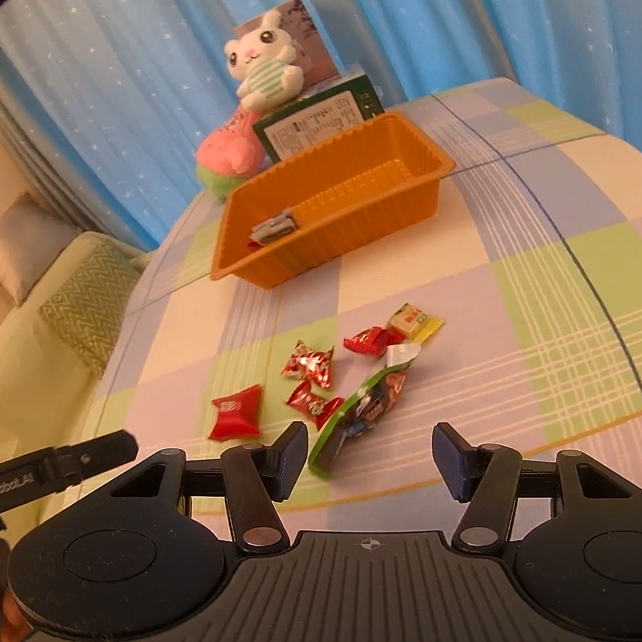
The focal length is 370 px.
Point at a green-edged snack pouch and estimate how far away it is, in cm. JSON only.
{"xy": [375, 397], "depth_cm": 24.3}
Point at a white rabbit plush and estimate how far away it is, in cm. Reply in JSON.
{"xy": [262, 57], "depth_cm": 44.7}
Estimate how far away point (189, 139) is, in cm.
90.8
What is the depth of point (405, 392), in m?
0.264
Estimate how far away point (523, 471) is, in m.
0.083
